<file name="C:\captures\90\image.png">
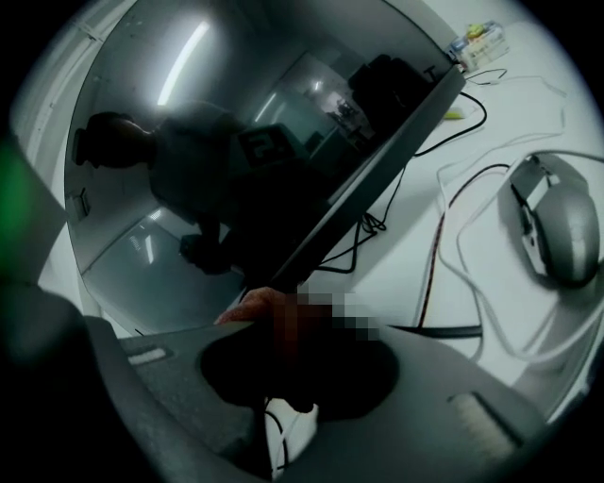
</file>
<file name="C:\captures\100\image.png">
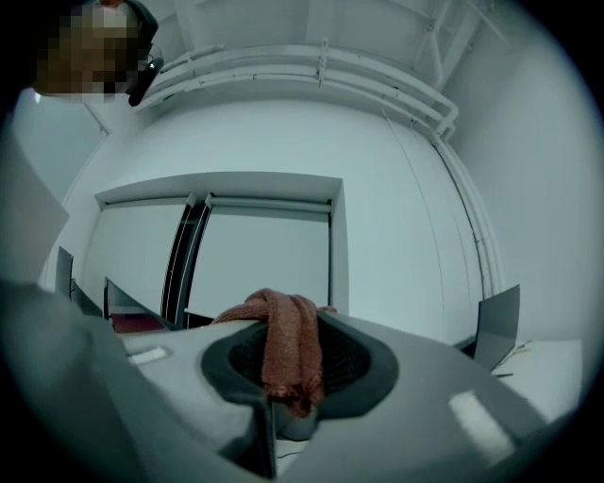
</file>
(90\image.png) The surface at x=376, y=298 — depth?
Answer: around 14.7 centimetres
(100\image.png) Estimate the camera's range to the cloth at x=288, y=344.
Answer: around 7.4 centimetres
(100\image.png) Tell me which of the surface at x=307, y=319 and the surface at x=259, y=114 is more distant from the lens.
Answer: the surface at x=259, y=114
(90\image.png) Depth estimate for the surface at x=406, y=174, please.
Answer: around 22.7 centimetres
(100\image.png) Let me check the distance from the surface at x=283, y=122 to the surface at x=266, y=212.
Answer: around 65.7 centimetres
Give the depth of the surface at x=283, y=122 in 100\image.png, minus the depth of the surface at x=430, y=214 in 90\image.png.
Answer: 66.0 centimetres
